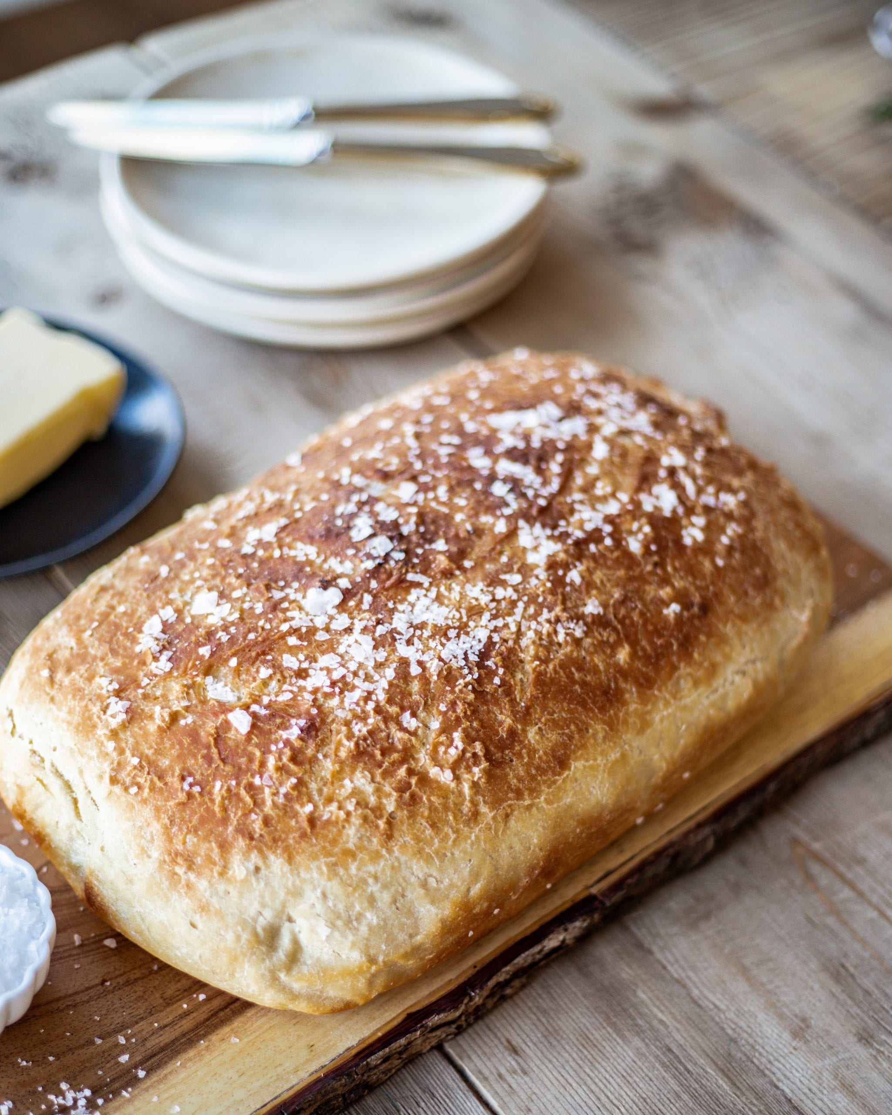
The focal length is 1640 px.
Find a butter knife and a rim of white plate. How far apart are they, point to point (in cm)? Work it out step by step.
Butter knife: at (305, 147), depth ≈ 65.7 cm
Rim of white plate: at (275, 275), depth ≈ 61.7 cm
Difference across the image ≈ 5.8 cm
Depth difference = 65.7 - 61.7 = 4.0 cm
Distance = √(difference across the image² + depth difference²) = √(5.8² + 4.0²) = 7.0 cm
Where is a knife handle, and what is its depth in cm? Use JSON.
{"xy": [490, 155], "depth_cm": 66.4}
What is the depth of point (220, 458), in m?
0.619
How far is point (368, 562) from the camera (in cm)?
49.6
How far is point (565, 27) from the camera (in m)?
0.815
